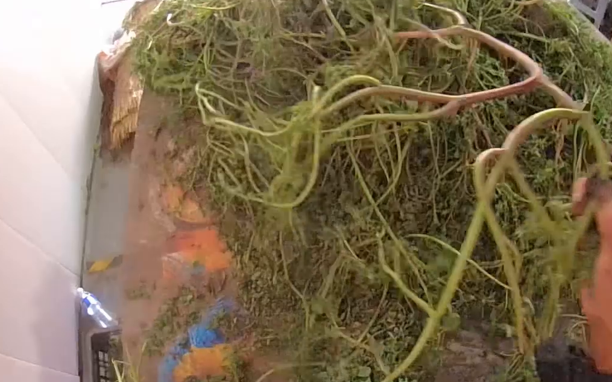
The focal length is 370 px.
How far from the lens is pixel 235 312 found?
454 millimetres

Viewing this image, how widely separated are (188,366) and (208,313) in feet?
0.25

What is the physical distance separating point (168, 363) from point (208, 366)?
5.5 centimetres

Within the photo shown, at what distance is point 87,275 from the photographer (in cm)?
127.1

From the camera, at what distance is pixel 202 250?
0.51m

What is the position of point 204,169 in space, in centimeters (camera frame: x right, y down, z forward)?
(-16.2, -3.7, 57.9)

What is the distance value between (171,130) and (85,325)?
1.00 m

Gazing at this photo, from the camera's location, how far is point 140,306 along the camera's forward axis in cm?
46.4

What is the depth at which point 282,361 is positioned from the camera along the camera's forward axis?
0.41 m

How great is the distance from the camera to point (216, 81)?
579 mm

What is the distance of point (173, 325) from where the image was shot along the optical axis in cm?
44.3

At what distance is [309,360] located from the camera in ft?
1.33

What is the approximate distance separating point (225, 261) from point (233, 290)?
4.6 cm

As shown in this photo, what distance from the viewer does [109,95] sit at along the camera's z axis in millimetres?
1812

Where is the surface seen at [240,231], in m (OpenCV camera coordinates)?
(-0.092, 0.056, 0.511)

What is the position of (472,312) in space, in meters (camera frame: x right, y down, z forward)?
(0.220, 0.151, 0.430)
